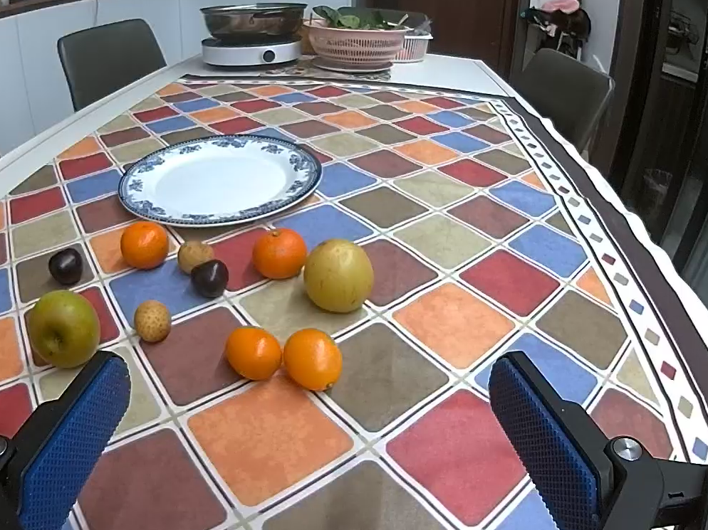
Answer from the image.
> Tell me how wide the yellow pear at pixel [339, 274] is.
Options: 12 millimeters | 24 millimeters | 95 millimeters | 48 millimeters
48 millimeters
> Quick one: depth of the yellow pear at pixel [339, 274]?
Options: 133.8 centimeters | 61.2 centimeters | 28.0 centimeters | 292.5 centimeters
28.0 centimeters
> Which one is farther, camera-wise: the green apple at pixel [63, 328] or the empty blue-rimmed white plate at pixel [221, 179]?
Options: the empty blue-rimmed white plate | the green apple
the empty blue-rimmed white plate
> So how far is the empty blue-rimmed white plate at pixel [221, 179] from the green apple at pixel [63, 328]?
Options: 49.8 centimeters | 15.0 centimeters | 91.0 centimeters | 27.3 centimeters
27.3 centimeters
